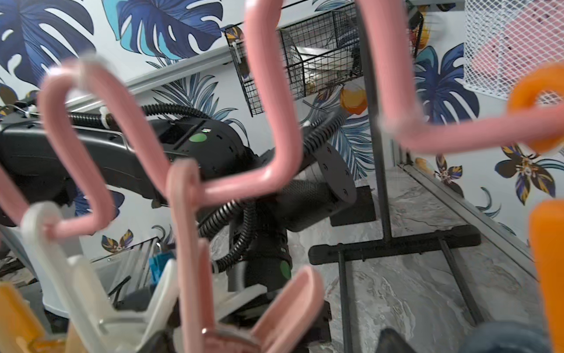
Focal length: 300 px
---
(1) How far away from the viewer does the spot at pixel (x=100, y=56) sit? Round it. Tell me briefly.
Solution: Estimated at 62 cm.
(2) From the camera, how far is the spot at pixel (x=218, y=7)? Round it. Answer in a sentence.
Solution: Its depth is about 63 cm.
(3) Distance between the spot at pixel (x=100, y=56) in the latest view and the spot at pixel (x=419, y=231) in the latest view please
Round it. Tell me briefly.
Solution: Just about 75 cm.
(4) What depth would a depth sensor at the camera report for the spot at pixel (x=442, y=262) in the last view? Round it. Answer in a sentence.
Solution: The spot at pixel (x=442, y=262) in the last view sits about 53 cm away.
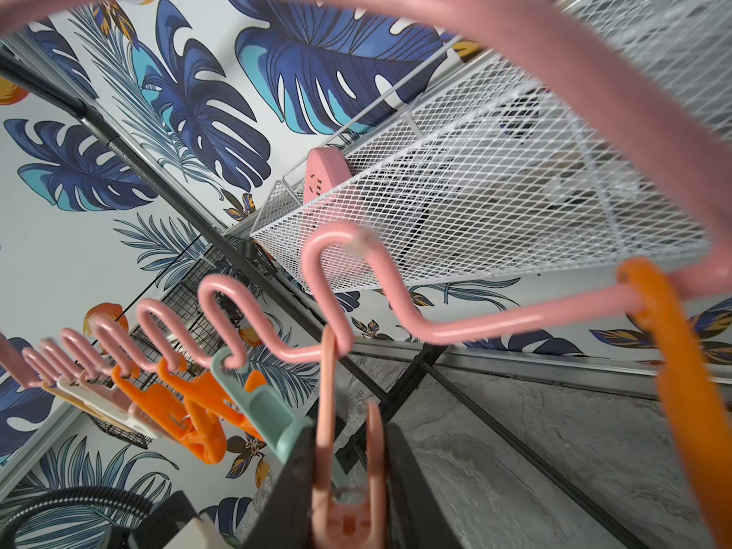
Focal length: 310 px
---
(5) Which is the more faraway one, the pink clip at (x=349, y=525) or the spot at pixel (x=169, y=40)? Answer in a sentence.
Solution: The spot at pixel (x=169, y=40) is the more distant one.
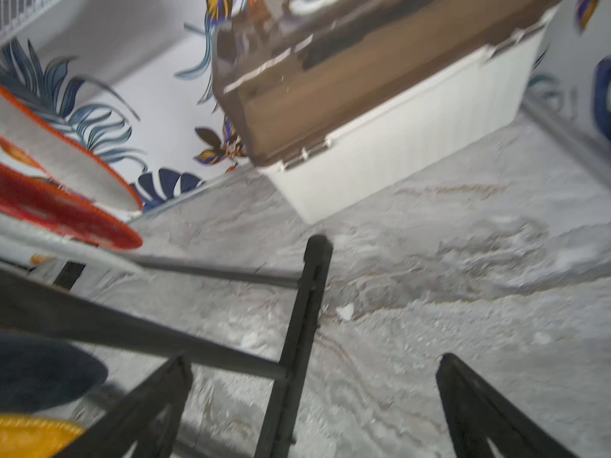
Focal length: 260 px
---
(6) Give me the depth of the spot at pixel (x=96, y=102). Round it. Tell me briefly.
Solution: 44 cm.
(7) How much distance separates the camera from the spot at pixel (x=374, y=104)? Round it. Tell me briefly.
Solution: Maybe 25 cm.
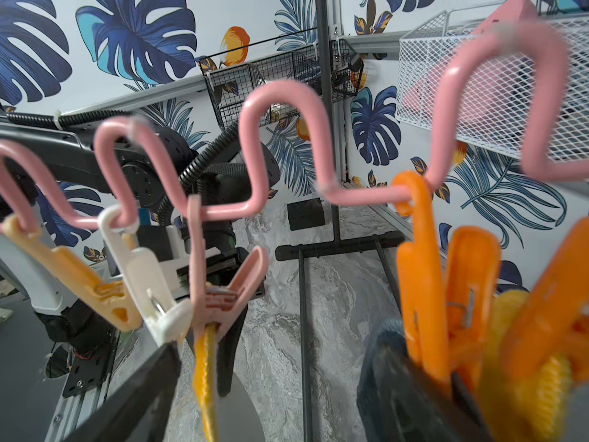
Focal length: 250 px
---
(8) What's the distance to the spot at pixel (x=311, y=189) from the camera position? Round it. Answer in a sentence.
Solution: The camera is 92 cm from the spot at pixel (x=311, y=189).
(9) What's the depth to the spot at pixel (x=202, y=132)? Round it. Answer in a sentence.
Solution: I'd say 68 cm.
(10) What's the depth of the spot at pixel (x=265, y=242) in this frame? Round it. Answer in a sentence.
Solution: The depth is 70 cm.
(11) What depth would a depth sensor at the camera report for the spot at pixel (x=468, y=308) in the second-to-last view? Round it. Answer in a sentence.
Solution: The spot at pixel (x=468, y=308) in the second-to-last view sits about 25 cm away.
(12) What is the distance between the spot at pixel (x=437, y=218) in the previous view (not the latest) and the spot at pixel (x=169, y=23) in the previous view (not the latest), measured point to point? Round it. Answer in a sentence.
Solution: My estimate is 45 cm.
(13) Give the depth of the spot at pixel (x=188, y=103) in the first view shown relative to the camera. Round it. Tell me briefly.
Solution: Estimated at 70 cm.
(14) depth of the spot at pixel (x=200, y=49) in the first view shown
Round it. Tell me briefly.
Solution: Looks like 65 cm.
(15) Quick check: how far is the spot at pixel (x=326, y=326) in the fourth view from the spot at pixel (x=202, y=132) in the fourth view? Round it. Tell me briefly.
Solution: ~56 cm
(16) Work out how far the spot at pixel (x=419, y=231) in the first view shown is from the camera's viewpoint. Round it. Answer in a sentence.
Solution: I'd say 61 cm.
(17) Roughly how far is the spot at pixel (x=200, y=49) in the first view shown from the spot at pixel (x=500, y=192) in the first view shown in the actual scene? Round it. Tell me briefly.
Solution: approx 67 cm
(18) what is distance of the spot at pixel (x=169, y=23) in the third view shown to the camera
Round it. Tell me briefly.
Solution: Around 37 cm.
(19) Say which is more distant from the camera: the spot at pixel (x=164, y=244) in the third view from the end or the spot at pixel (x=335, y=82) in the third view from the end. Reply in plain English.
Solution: Probably the spot at pixel (x=164, y=244) in the third view from the end.
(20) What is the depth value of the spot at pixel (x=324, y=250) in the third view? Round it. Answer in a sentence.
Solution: The camera is 34 cm from the spot at pixel (x=324, y=250) in the third view.
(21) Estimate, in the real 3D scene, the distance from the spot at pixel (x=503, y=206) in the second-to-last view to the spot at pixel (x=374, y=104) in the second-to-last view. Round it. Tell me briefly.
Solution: Around 19 cm, point to point.
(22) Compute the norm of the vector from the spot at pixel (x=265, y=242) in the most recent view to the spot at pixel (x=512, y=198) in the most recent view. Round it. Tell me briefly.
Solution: About 53 cm apart.
